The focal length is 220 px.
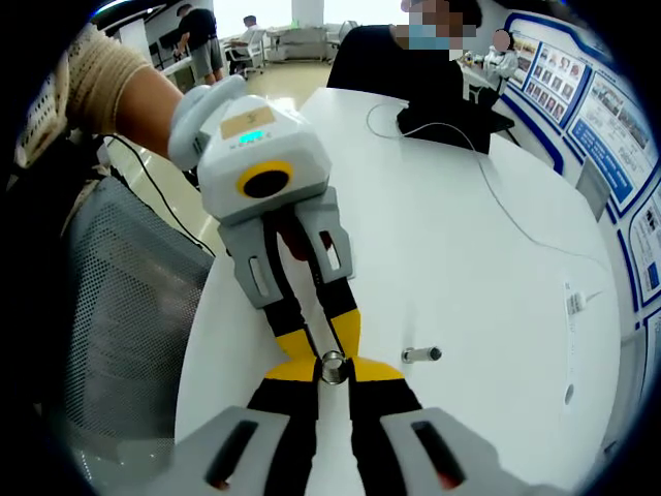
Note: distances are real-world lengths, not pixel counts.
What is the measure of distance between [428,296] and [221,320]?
223 mm

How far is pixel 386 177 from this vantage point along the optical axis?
303 mm

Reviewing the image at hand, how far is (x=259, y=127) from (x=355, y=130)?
0.342m

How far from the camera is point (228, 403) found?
15.9 cm

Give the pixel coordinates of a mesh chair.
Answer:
(115, 311)

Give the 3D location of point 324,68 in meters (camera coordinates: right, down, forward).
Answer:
(-0.167, -3.102, 2.650)

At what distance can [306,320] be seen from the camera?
205 millimetres

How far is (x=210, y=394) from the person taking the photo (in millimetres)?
161

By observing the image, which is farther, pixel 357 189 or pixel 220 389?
pixel 357 189

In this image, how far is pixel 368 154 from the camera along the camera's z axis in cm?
32.6

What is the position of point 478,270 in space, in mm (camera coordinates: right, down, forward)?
(187, 20, 239)

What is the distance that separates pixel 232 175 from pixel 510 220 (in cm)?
40.7

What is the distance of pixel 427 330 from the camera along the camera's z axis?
0.205 metres

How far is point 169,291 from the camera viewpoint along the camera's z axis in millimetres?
198

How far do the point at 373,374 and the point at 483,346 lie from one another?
7.88 inches

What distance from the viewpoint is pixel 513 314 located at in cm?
21.1

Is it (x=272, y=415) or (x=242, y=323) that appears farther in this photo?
(x=242, y=323)

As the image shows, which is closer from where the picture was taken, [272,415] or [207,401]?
[272,415]
